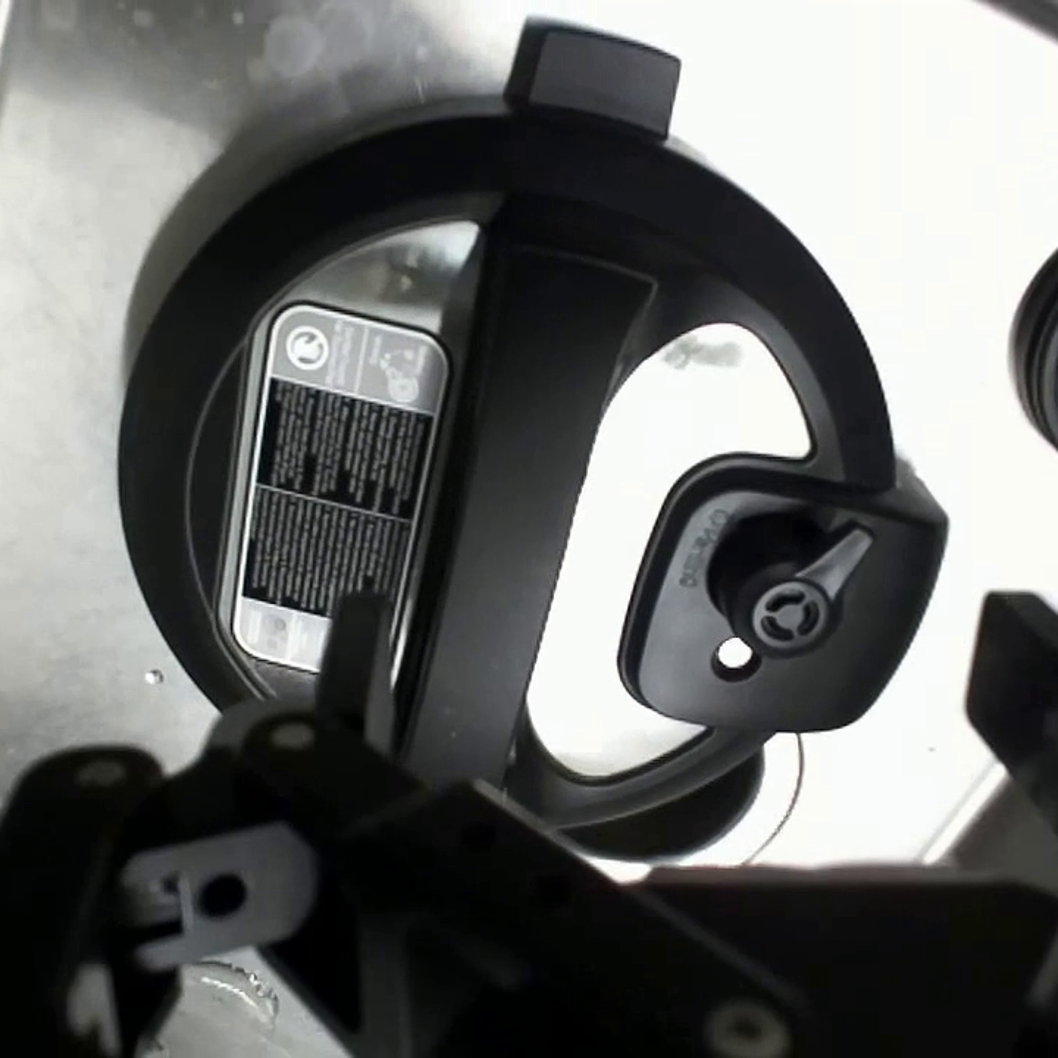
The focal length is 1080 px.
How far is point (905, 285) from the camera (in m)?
0.309
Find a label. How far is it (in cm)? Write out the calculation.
Position in the image: (357, 369)
Edge pixels: (251, 476), (420, 509)
Size in the image = sqrt((420 - 251)^2 + (509 - 476)^2) = 172 px
Actual size: about 4.7 cm
Depth = focal length * actual size / size in the image = 1080 * 4.7 / 172 = 29.5 cm
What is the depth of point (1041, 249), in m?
0.302
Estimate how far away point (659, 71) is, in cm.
28.6
